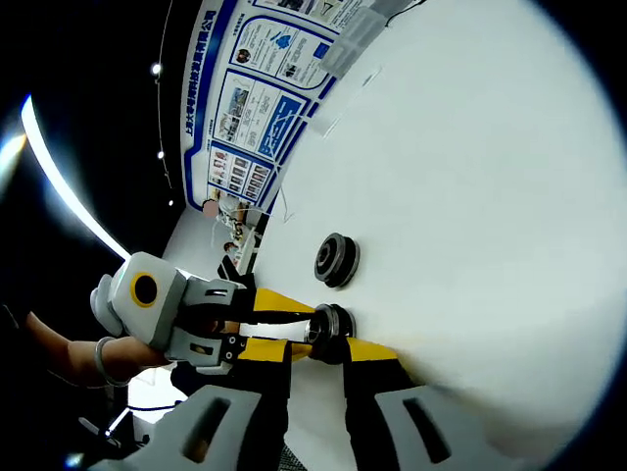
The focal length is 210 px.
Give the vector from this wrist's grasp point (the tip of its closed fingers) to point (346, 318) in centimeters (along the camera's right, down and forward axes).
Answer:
(1.5, -1.2, 0.2)

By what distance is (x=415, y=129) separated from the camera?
14.3 centimetres

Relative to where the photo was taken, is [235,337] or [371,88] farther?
[371,88]

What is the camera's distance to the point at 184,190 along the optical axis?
362.3 centimetres

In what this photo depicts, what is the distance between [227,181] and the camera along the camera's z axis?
3.216 meters

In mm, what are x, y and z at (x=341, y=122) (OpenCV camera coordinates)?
(52, -259, 391)

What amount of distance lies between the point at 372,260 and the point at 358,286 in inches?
0.84

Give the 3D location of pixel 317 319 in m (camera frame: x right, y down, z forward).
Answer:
(0.000, 0.052, 0.135)

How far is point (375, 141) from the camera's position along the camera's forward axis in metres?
0.207

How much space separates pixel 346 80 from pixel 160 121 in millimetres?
2882

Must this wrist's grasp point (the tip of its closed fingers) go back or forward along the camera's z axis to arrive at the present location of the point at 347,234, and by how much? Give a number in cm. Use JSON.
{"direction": "forward", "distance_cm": 6.6}

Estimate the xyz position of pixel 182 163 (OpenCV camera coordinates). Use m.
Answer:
(-2.387, -1.406, 2.916)

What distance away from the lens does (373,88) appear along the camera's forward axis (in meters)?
0.288

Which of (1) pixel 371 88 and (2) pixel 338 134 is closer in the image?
(1) pixel 371 88

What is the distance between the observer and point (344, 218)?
0.211 metres

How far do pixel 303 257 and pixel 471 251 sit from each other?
22.9 cm

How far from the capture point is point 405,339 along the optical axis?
3.55 inches

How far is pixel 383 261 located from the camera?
0.131 m

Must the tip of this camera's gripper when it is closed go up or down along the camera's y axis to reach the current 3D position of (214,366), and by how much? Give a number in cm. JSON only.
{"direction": "down", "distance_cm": 2.8}

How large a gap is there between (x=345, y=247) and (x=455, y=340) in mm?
102

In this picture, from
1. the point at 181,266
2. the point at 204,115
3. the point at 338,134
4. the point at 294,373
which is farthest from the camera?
the point at 181,266

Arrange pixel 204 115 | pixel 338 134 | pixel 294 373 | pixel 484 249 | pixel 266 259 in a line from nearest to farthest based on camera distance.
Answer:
pixel 484 249 → pixel 294 373 → pixel 338 134 → pixel 266 259 → pixel 204 115

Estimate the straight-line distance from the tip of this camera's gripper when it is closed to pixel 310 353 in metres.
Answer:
0.015

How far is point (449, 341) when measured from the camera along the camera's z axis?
2.65 inches

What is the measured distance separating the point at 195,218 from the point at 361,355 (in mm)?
4866

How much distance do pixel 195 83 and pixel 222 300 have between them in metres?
2.831

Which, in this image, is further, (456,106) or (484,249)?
(456,106)
